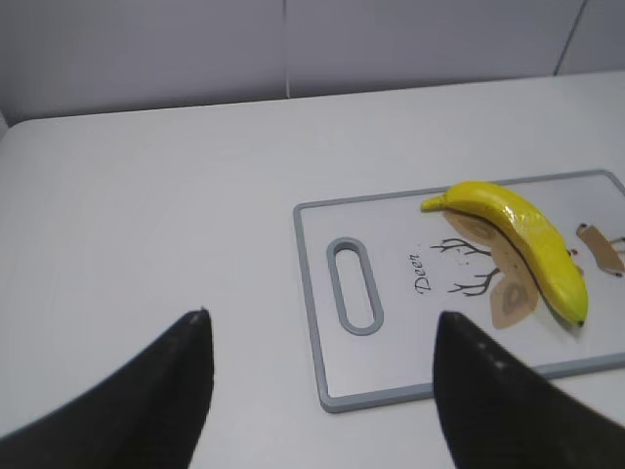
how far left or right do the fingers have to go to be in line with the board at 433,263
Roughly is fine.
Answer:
right: 11 cm
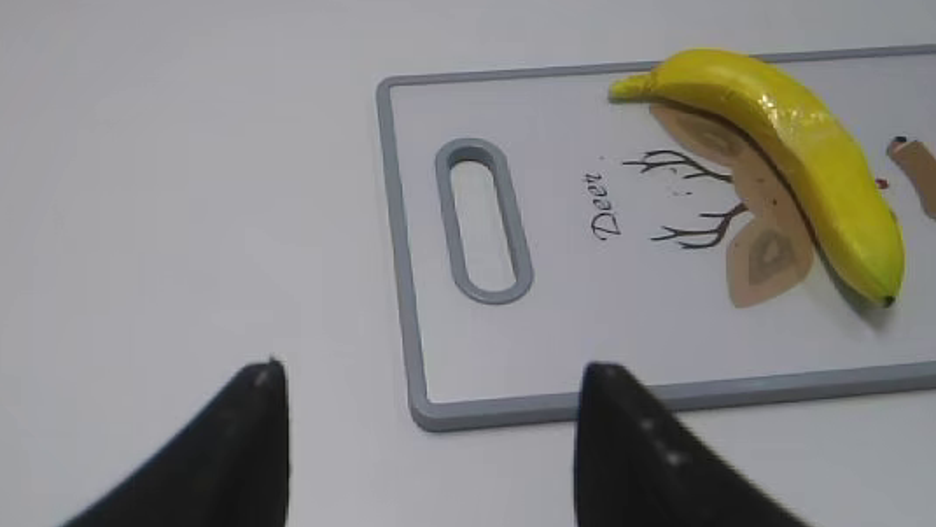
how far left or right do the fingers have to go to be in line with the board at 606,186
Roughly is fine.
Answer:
right: 10 cm
